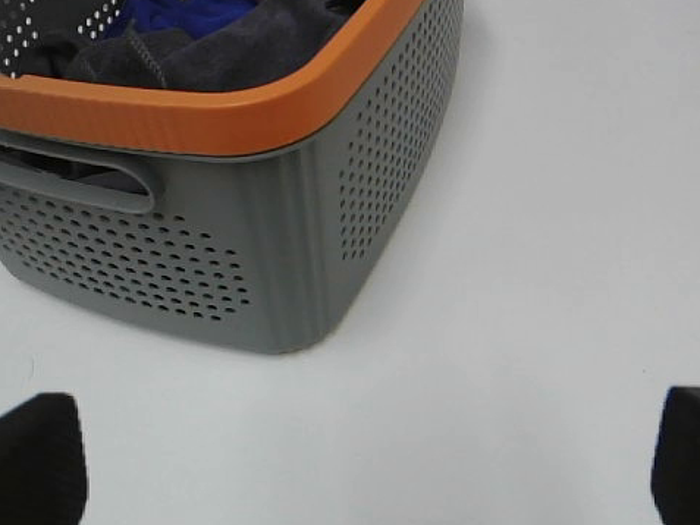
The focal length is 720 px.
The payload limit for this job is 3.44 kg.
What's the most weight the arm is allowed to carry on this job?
3.44 kg

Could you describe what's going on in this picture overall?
A grey basket with an orange rim sits on a plain white surface, holding dark grey and blue fabric. Two black gripper fingertips show at the lower left and right edges, and the surface between them is empty.

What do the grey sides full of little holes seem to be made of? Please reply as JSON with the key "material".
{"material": "plastic"}

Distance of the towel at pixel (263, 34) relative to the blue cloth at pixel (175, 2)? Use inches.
approx. 4in

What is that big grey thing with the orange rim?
It is a perforated basket with cloth items inside.

